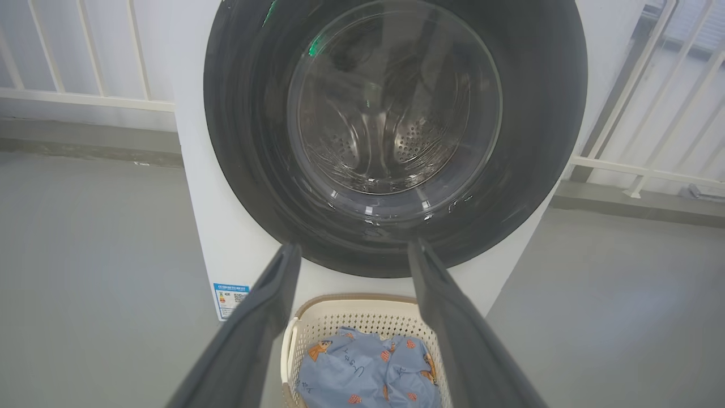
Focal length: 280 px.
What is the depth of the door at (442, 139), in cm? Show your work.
Physical span ≈ 46.0 cm
Endpoints: (210, 139), (575, 139)
Apparent span = 575 - 210 = 365 px
Depth = focal length · physical span / apparent span = 280 · 46.0 / 365 = 35.3 cm
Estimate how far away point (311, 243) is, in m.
0.435
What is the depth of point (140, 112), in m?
1.124
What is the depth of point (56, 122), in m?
1.118
